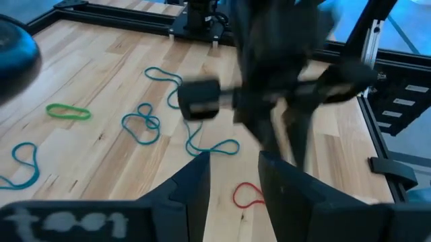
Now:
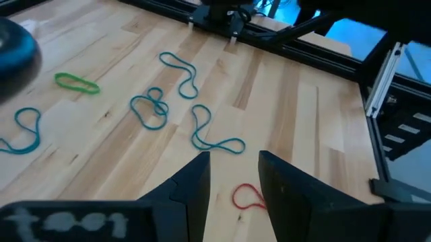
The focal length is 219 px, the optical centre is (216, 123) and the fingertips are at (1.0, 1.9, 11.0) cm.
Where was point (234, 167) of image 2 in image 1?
[232, 167]
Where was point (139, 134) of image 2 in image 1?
[134, 151]
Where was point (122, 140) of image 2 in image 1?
[118, 160]
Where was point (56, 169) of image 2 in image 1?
[58, 196]
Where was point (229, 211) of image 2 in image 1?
[230, 211]
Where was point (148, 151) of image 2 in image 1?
[145, 166]
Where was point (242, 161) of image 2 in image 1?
[240, 161]
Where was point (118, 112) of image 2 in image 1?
[111, 133]
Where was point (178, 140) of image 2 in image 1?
[173, 150]
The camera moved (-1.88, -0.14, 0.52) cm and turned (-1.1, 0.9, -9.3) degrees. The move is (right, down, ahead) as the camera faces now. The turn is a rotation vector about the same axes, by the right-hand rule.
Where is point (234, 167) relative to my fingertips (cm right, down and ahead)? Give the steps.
Match in image 1: (232, 167)
Lens distortion: small, but there's too little parallax to triangulate reliably
Estimated depth: about 30.1 cm
Right of the camera: about 2.4 cm
Down from the camera: about 6.2 cm
Offset = (right, down, depth) - fingertips = (2.4, 6.2, 30.1) - (1.0, 1.9, 11.0) = (1.4, 4.3, 19.1) cm
Would the fingertips close on that exact spot? no
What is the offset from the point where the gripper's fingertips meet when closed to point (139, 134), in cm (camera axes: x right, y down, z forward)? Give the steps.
Match in image 1: (134, 151)
Lens distortion: small
Without the rotation = (134, 151) rotated by (1.1, -0.9, 9.3) degrees = (127, 133)
Disparity in x = 127 - 139 = -12 px
Pixels from centre = 127 - 216 = -89 px
Depth = (focal length * move right - pixels from centre * move ahead) / disparity = (219 * (-1.88) - (-89) * 0.52) / (-12) = (-411.72 - (-46.28)) / (-12) = -365.44 / (-12) = 30.5 cm
Right of the camera: about -10.9 cm
Down from the camera: about 1.6 cm
Offset = (right, down, depth) - fingertips = (-10.9, 1.6, 30.5) - (1.0, 1.9, 11.0) = (-11.9, -0.3, 19.5) cm
Would the fingertips close on that exact spot? no
